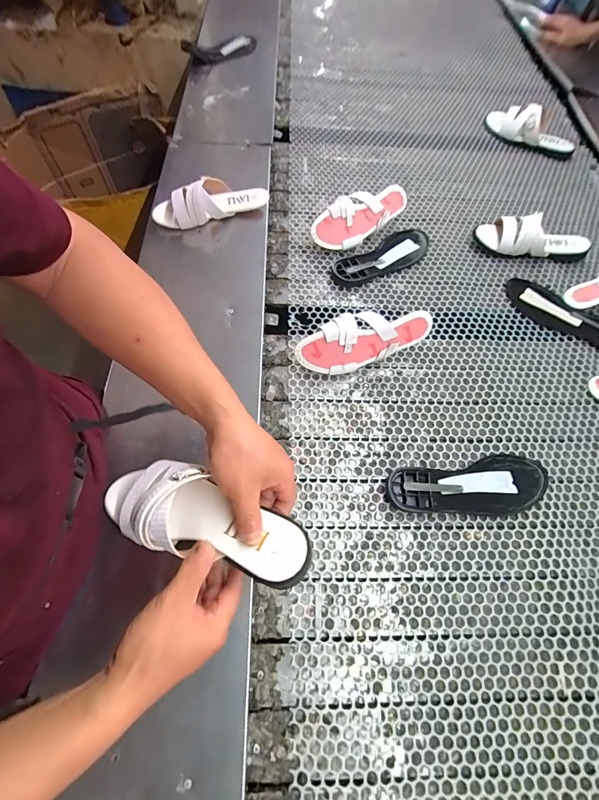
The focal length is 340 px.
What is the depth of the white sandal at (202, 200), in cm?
68.1
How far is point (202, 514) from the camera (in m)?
0.32
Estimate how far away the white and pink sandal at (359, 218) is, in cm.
70.9
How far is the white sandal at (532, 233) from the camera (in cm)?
70.8
